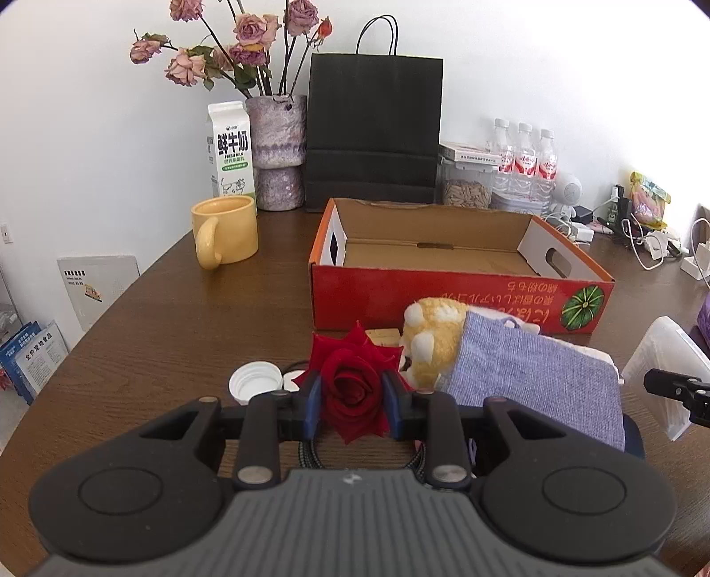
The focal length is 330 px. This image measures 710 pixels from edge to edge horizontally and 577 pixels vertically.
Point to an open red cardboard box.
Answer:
[462, 295]

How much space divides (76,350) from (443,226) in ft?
1.713

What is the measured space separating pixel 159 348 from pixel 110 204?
30.20 inches

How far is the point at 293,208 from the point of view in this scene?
0.662 metres

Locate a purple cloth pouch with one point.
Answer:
(537, 386)

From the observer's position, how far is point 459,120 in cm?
64.0

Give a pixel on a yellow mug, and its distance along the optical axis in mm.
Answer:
(224, 231), 414 mm

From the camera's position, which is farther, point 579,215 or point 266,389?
point 579,215

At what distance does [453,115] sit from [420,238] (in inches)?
14.24

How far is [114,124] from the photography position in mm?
630

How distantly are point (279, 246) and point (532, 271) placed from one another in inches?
15.27

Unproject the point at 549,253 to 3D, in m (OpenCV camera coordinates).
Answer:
(0.283, -0.062, 0.416)

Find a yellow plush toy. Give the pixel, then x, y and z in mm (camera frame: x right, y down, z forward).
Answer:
(433,342), at (53, 30, 214)

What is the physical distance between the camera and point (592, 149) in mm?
633

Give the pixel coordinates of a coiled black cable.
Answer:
(311,453)

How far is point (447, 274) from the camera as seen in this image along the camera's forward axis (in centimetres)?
27.8

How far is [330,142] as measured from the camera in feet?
1.915

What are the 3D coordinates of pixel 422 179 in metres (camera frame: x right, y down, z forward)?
(0.134, -0.227, 0.608)

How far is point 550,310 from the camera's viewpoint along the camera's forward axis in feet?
0.978

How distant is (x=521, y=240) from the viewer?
49.2 cm

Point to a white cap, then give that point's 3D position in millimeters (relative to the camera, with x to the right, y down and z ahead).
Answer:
(255, 382), at (-73, 64, 235)

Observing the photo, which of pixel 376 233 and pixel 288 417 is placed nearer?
pixel 288 417

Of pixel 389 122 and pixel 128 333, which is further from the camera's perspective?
pixel 389 122
